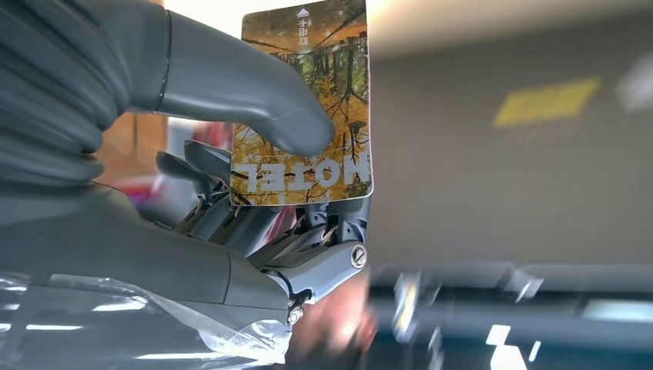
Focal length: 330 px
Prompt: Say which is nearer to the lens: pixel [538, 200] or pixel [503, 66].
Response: pixel [538, 200]

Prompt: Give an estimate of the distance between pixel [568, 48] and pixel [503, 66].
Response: 5.2 cm

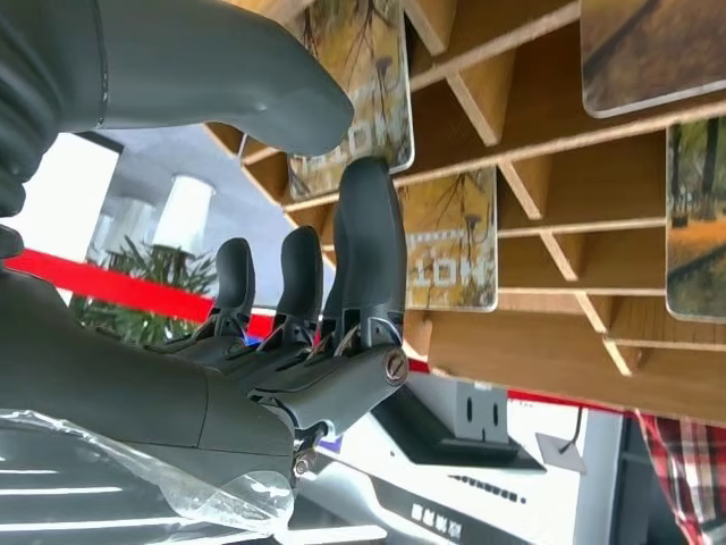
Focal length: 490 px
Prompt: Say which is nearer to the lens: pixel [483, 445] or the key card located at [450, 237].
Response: the key card located at [450, 237]

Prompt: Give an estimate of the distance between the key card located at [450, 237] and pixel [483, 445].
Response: 97.2 cm

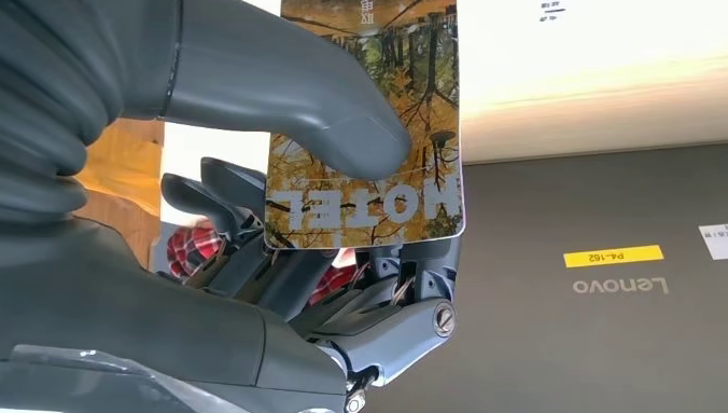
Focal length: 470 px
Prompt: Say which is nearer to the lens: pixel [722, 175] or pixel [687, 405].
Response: pixel [687, 405]

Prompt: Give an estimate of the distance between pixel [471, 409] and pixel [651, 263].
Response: 15.4 cm

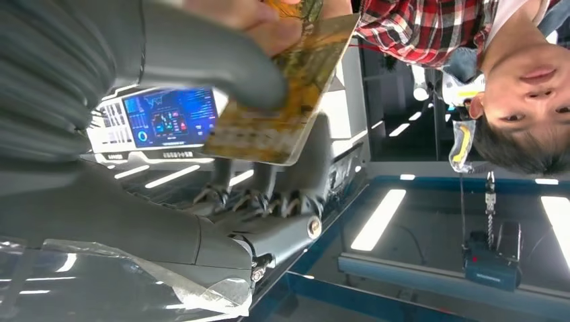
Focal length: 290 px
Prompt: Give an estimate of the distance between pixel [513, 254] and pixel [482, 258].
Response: 16.2 cm

